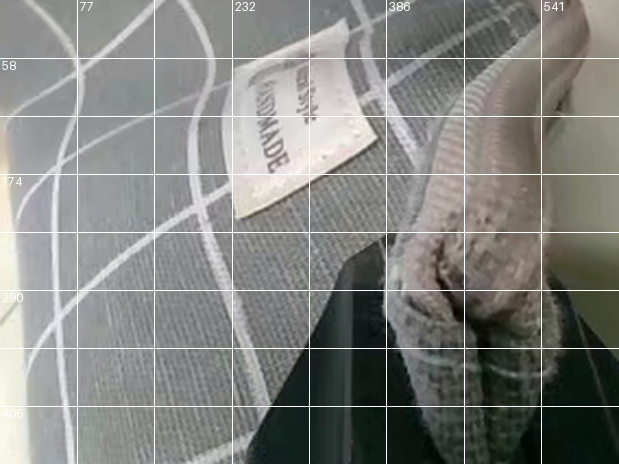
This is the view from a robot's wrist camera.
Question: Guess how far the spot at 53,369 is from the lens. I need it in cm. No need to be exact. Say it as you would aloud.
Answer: Fourteen centimetres.

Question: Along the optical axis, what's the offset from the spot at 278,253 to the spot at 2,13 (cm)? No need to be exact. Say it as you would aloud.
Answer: Seven centimetres.

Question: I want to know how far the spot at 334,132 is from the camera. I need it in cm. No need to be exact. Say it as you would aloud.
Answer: Twelve centimetres.

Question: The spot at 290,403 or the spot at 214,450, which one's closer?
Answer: The spot at 290,403.

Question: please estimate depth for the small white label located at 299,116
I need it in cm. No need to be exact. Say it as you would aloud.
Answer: Thirteen centimetres.

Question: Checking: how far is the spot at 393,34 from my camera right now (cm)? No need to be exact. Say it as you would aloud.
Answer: Twelve centimetres.

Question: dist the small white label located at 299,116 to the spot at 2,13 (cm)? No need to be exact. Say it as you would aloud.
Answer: Nine centimetres.

